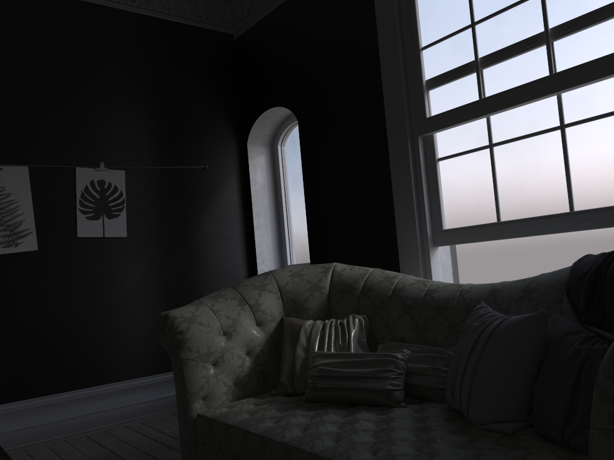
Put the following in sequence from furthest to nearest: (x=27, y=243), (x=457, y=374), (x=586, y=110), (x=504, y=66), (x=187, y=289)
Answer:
(x=187, y=289) → (x=27, y=243) → (x=504, y=66) → (x=586, y=110) → (x=457, y=374)

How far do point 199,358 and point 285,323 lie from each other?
540 millimetres

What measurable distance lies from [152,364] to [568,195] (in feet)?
11.4

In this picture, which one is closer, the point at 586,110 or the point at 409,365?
the point at 409,365

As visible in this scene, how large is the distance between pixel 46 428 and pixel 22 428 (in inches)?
6.5

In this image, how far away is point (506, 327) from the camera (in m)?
2.08

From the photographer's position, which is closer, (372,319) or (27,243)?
(372,319)

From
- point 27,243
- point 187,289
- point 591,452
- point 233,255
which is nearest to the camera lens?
point 591,452

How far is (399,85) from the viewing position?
3.66 m

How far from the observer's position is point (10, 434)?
3928mm

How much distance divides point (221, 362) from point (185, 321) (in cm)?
30

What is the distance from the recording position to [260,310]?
3191mm

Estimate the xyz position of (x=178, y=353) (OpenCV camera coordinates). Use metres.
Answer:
(-0.68, 0.66, 2.90)

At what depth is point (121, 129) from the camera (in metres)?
4.74

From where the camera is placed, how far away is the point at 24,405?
402 centimetres

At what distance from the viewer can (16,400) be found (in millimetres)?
4006

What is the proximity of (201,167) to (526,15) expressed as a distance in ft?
10.2

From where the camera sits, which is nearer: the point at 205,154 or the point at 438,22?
the point at 438,22

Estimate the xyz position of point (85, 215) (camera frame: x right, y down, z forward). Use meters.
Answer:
(-1.79, -0.12, 4.45)

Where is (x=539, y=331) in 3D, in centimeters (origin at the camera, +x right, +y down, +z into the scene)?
(85, 37, 200)

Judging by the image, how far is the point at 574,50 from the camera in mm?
2808

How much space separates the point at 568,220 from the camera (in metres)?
2.87

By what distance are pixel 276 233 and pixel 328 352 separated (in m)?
2.83
